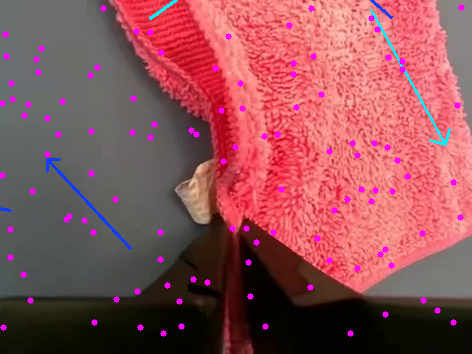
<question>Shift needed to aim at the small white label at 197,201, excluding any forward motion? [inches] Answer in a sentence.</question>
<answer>Lining the jaws up with the small white label at 197,201 requires a translation of 0.4 inches to the left and 0.4 inches up.</answer>
